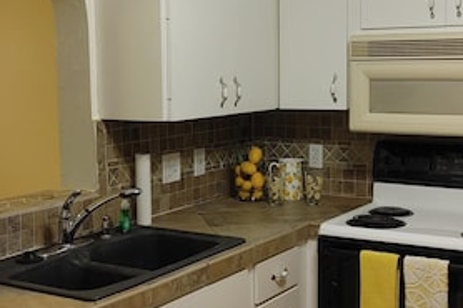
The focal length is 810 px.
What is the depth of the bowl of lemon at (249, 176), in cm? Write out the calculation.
Endpoints: (251, 146), (257, 200)
Physical size ~ 24.6 cm
Size in the image = sqrt((257 - 251)**2 + (200 - 146)**2) = 54 px
Depth = focal length * physical size / size in the image = 810 * 24.6 / 54 = 369.0 cm
